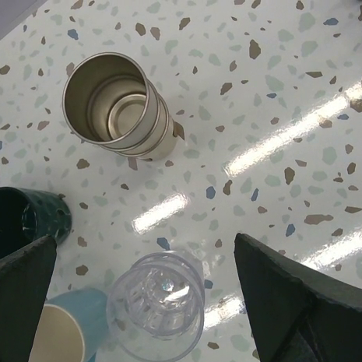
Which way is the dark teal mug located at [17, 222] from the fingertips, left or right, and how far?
Left: 19.2 centimeters

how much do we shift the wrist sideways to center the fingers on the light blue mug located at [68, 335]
Left: 9.4 centimeters

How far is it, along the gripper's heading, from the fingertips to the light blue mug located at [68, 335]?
2.0 centimeters

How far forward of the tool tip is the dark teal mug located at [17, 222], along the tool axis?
16.6 centimeters

